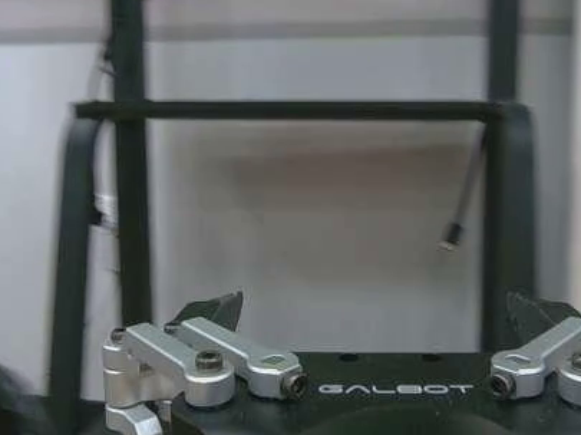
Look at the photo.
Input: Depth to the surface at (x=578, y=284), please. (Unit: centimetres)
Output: 69cm.
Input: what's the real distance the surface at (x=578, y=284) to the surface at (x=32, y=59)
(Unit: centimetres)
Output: 93cm.
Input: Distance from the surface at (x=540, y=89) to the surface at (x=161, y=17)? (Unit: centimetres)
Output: 61cm.
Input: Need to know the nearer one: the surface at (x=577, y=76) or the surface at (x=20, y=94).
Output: The surface at (x=577, y=76).
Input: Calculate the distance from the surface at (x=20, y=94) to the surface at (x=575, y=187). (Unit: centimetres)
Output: 90cm.
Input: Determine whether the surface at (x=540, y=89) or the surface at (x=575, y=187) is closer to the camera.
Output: The surface at (x=575, y=187).
